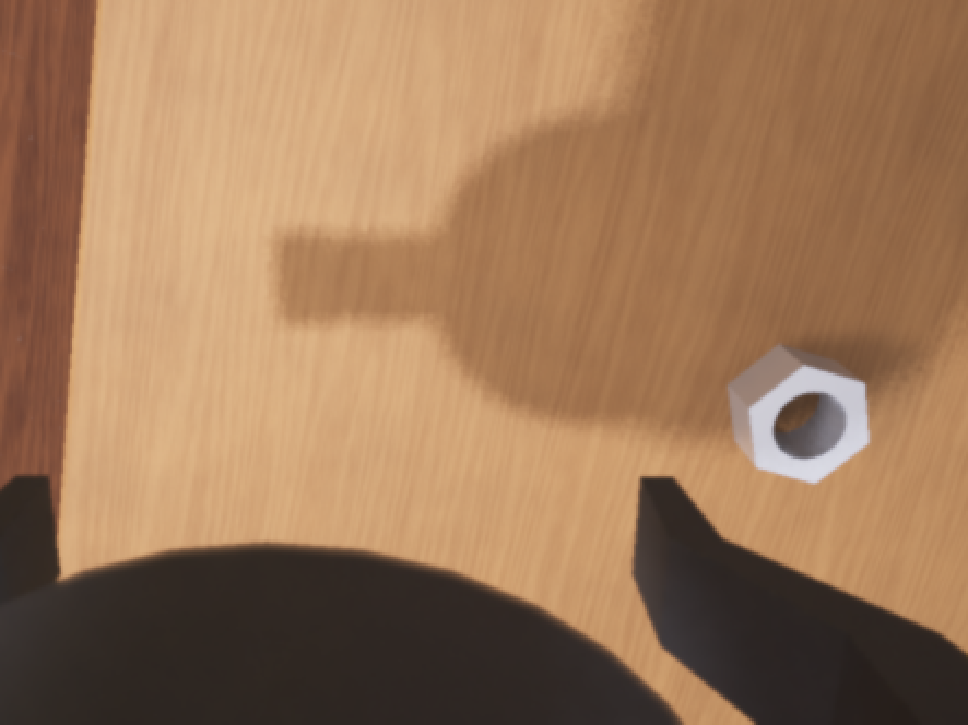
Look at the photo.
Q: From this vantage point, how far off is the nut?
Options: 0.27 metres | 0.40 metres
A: 0.27 metres
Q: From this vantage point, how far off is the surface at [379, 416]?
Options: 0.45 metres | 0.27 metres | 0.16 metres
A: 0.27 metres
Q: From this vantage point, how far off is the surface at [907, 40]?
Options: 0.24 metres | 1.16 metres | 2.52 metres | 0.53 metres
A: 0.24 metres
